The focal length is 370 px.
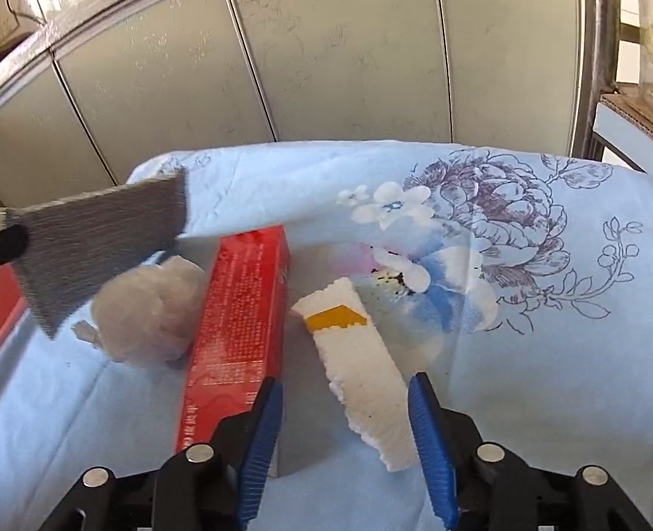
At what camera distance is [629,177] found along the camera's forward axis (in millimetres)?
183

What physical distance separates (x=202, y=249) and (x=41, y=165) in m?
0.773

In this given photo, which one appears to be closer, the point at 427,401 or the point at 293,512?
the point at 427,401

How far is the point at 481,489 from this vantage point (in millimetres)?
64

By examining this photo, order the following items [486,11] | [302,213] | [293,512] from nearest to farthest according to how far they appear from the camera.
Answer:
[293,512] < [302,213] < [486,11]

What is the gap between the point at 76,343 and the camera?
218 mm

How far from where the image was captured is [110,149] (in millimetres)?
689

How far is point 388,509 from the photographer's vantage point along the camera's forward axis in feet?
0.374

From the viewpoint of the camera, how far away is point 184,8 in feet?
1.721

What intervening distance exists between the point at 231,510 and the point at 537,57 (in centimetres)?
94.3

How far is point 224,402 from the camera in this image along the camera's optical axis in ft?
0.454

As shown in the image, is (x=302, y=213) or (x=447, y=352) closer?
(x=447, y=352)

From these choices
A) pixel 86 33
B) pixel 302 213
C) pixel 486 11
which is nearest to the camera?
pixel 302 213

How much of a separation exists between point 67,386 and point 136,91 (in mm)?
652

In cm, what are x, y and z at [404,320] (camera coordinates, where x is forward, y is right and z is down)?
(17.5, 3.8, 2.7)

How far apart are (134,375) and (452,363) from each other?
0.575 feet

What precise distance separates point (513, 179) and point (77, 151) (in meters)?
0.862

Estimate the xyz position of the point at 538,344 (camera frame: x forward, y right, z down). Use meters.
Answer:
(0.147, 0.099, 0.036)

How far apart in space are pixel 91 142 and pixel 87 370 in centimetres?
69.6

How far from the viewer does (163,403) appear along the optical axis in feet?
0.557

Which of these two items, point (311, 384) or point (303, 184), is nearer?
point (311, 384)

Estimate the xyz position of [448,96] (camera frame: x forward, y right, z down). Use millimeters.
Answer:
(716, 264, -379)

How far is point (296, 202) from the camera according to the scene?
26.3cm
